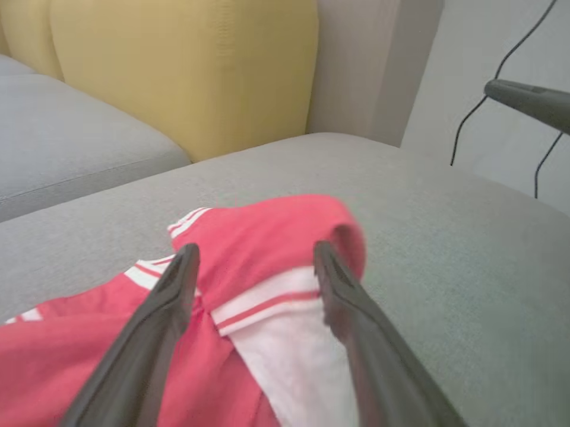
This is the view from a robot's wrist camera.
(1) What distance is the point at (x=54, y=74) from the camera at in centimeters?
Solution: Roughly 121.9 cm.
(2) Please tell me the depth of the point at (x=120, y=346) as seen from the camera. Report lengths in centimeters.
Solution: The point at (x=120, y=346) sits about 6.1 cm away.
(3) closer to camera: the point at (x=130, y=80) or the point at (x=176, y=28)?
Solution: The point at (x=176, y=28).
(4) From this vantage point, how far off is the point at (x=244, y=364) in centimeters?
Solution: About 15.7 cm from the camera.
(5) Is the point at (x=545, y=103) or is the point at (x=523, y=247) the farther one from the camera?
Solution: It would be the point at (x=523, y=247).
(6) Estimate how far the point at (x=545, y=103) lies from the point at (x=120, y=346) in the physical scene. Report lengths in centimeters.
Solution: Approximately 23.4 cm.
